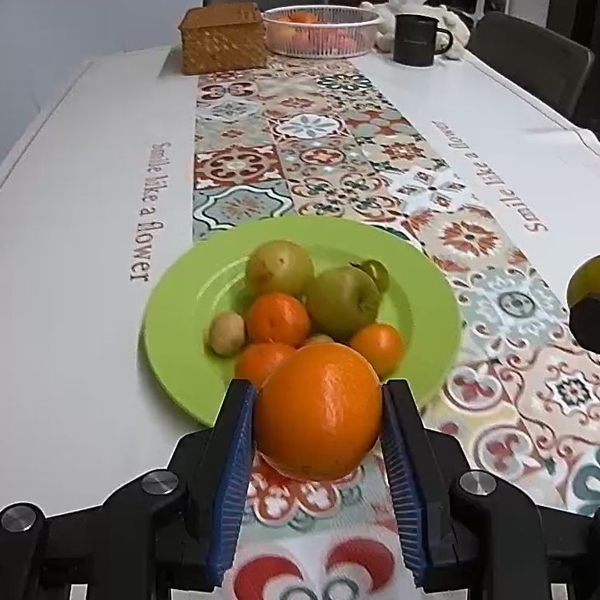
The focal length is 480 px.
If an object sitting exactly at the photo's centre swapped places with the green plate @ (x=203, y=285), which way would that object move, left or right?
Left
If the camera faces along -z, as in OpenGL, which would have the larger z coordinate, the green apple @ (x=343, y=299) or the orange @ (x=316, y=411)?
The orange
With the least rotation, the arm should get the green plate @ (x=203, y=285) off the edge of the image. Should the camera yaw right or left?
Right
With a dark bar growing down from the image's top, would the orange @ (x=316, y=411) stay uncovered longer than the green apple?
Yes
